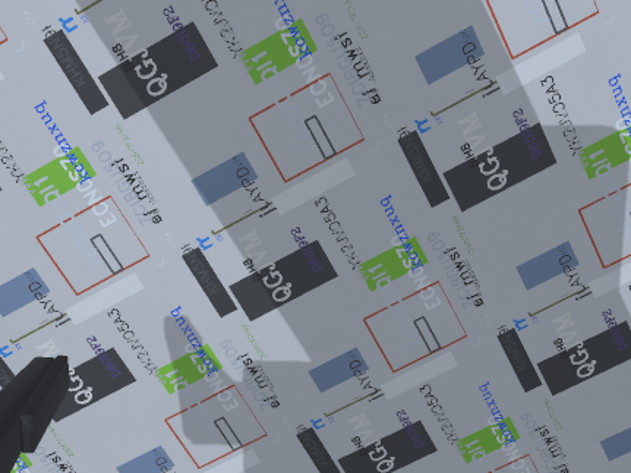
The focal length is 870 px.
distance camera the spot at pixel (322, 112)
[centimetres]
From where the picture was taken, the spot at pixel (322, 112) is about 17.9 cm away.
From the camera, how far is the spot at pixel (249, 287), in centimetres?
The spot at pixel (249, 287) is at a depth of 19.1 cm.
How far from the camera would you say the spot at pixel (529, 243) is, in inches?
From where the picture was taken, the spot at pixel (529, 243) is about 7.6 in away.
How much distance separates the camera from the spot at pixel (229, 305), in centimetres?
Seen from the camera, the spot at pixel (229, 305) lies at a depth of 19.2 cm.
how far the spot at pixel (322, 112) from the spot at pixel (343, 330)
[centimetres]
Measured point to point, the spot at pixel (322, 112) and the spot at pixel (343, 330) are 5.0 cm apart.
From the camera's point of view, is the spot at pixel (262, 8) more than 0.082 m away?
Yep
